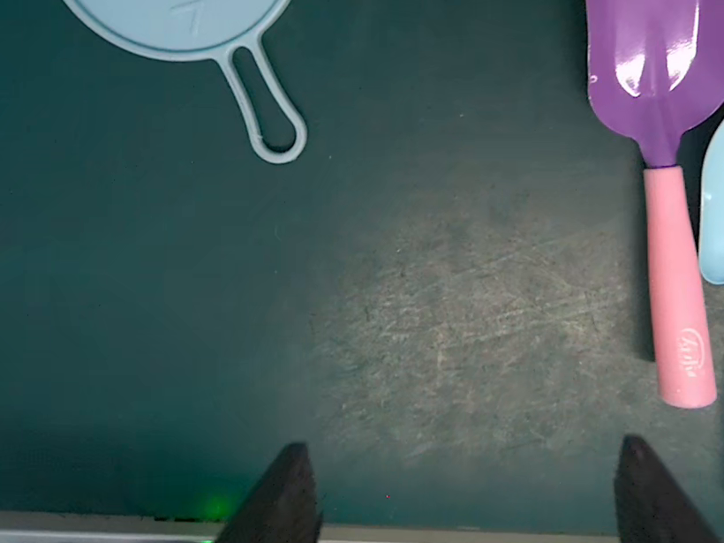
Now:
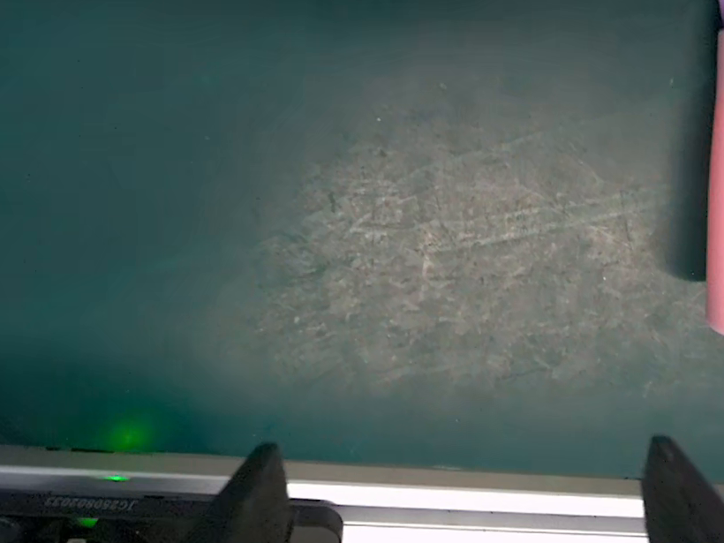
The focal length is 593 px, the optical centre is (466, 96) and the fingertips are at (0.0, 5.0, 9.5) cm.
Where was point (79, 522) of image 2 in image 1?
out of view
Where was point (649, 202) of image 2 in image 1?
[609, 300]
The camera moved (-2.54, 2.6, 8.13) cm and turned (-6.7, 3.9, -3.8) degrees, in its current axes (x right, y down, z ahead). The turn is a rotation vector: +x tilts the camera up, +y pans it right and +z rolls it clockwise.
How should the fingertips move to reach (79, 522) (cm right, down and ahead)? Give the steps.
Same point in image 1: out of view, so can't triangulate
Depth ≈ 23.3 cm
Right of the camera ≈ -15.3 cm
Down from the camera ≈ 15.6 cm
From the fingertips = (right, down, depth) − fingertips = (-15.3, 15.6, 23.3) − (0.0, 5.0, 9.5) = (-15.3, 10.6, 13.8) cm
Between the fingers? no
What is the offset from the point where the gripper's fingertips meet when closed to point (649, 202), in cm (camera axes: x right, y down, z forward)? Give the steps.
Same point in image 1: (609, 300)
Lens distortion: small
Corrected for the turn = (609, 300) rotated by (6.7, -3.9, 3.8) degrees = (552, 230)
Shift in x = 552 − 649 = -97 px
Pixels from centre = 552 − 466 = 86 px
Depth = (focal length × move right − pixels from centre × move ahead) ÷ shift = (593 × (-2.54) − 86 × 8.13) ÷ (-97) = (-1506.22 − 699.18) ÷ (-97) = -2205.4 ÷ (-97) = 22.7 cm
Right of the camera ≈ 7.0 cm
Down from the camera ≈ 3.8 cm
From the fingertips = (right, down, depth) − fingertips = (7.0, 3.8, 22.7) − (0.0, 5.0, 9.5) = (7.0, -1.2, 13.2) cm
Between the fingers? no
